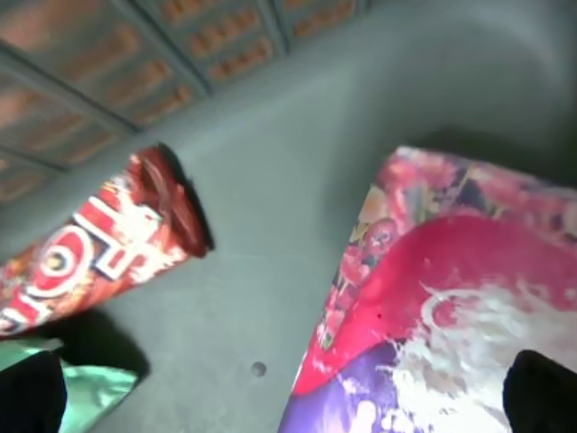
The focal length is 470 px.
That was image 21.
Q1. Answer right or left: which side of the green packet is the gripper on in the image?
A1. right

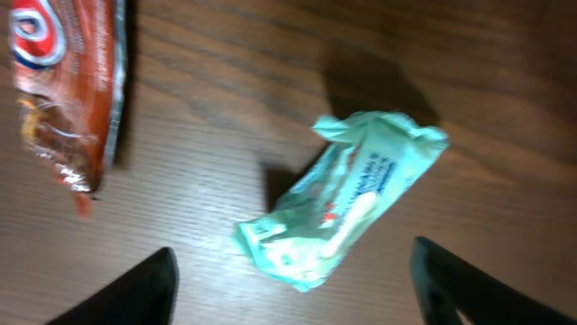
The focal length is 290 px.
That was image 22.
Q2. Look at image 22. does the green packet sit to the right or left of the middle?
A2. right

